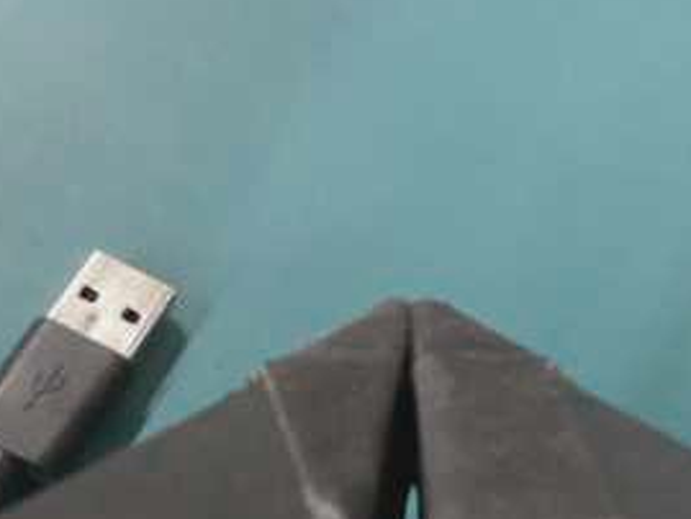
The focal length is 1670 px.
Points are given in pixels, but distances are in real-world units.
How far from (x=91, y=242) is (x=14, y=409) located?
0.03 metres

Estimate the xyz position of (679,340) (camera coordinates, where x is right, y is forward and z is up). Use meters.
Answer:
(0.045, 0.222, -0.011)

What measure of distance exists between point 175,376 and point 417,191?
0.04 m

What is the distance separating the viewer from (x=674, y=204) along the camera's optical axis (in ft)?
0.77

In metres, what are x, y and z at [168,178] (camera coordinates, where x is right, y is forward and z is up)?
(-0.023, 0.222, 0.011)

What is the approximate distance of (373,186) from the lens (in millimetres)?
227

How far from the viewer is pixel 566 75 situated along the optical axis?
244 mm

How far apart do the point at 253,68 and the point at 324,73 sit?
0.01 m

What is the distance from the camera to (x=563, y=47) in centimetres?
24.7

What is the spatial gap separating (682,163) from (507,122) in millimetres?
26

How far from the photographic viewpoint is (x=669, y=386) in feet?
0.72

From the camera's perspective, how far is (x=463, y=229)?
0.23 meters

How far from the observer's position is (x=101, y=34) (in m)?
0.23

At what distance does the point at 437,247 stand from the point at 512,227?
0.038ft

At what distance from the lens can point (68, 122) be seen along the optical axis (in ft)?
0.73

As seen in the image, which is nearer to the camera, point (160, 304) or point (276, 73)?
point (160, 304)

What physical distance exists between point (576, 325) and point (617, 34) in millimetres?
53

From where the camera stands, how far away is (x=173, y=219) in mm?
218

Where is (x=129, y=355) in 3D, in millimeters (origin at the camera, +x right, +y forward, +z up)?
(-26, 201, -12)
